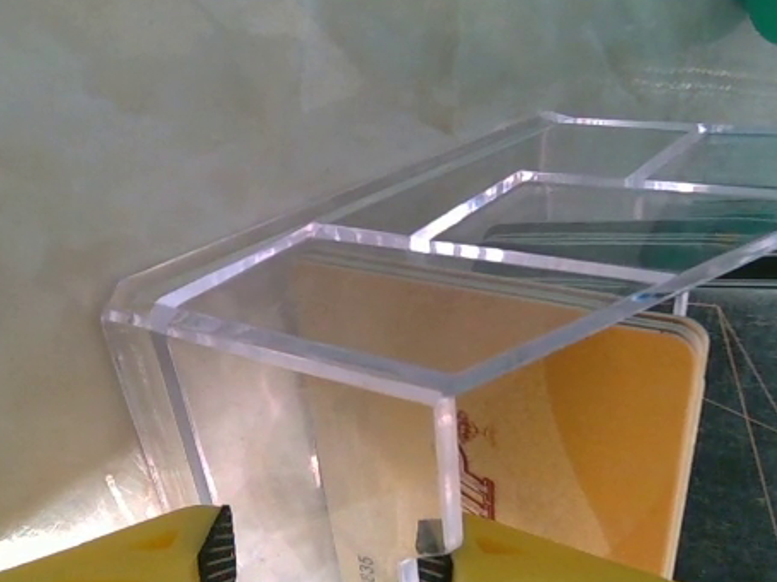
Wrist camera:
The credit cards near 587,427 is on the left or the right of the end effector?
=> right
